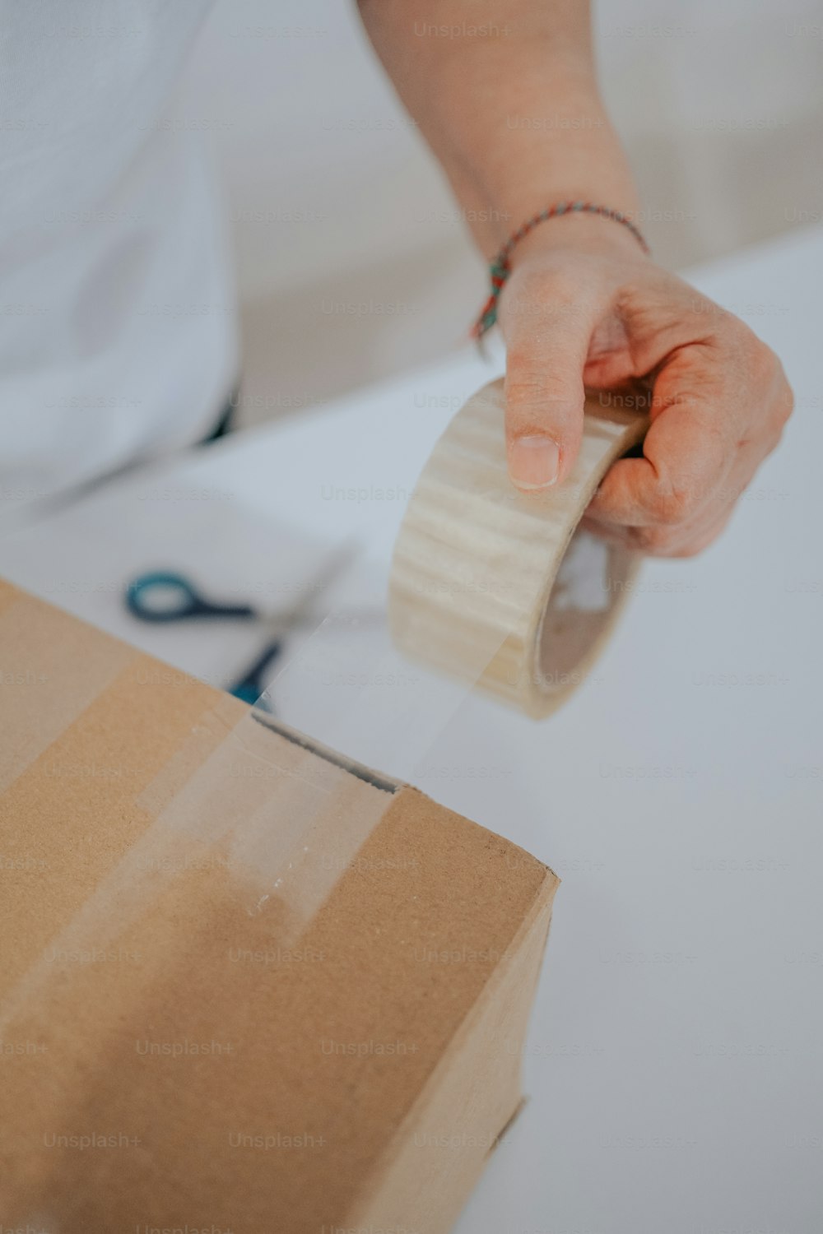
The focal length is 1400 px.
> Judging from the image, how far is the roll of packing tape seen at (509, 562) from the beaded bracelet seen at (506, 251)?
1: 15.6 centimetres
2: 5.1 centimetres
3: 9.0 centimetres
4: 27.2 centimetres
1
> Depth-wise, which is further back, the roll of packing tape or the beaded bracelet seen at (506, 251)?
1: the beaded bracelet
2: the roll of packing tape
1
